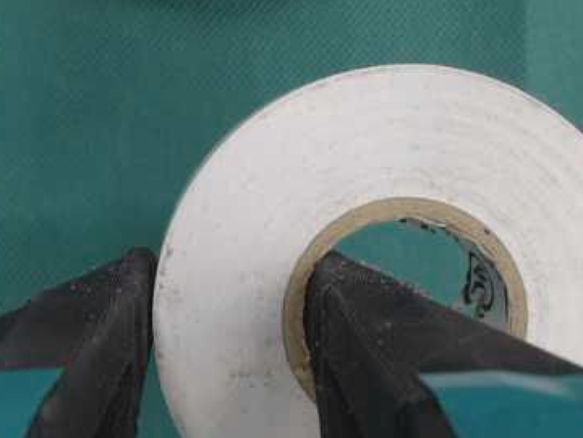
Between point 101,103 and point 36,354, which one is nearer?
point 36,354

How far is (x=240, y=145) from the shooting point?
0.461 ft

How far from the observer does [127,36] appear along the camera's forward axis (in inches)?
9.09

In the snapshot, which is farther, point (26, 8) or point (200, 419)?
point (26, 8)

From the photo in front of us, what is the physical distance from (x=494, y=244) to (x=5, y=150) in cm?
12.5

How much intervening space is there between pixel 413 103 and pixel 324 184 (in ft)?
0.053

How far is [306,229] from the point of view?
0.143 metres

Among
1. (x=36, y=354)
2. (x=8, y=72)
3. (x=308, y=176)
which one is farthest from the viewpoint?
(x=8, y=72)

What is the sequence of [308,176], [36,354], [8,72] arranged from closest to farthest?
[36,354] → [308,176] → [8,72]

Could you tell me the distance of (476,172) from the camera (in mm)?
142

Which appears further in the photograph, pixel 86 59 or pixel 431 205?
pixel 86 59

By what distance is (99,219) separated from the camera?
0.754 ft

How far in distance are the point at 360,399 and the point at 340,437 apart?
0.019m

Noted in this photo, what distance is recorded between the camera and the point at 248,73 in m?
0.234

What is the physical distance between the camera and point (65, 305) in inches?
5.05

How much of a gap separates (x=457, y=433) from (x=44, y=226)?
16.0cm

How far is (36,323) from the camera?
0.394 feet

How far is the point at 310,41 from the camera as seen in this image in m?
0.236

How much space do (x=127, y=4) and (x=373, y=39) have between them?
56mm

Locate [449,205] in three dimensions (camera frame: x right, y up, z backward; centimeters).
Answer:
(2.1, 0.2, -14.3)

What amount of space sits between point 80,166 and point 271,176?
9.9cm

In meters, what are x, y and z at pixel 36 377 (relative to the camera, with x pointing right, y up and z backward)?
(-0.024, -0.015, -0.096)

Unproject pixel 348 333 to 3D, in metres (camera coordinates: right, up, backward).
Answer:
(0.006, -0.013, -0.118)
